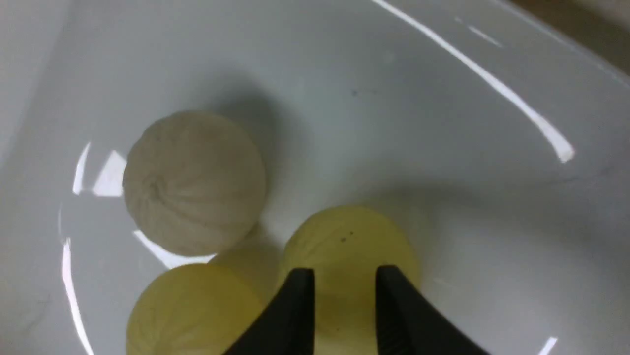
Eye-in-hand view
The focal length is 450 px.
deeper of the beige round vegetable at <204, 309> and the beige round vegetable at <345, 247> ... the beige round vegetable at <204, 309>
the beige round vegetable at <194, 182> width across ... 5.3 centimeters
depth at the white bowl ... 15.0 centimeters
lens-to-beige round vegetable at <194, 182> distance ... 15.6 centimeters
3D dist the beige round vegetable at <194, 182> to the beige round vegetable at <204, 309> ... 4.4 centimeters
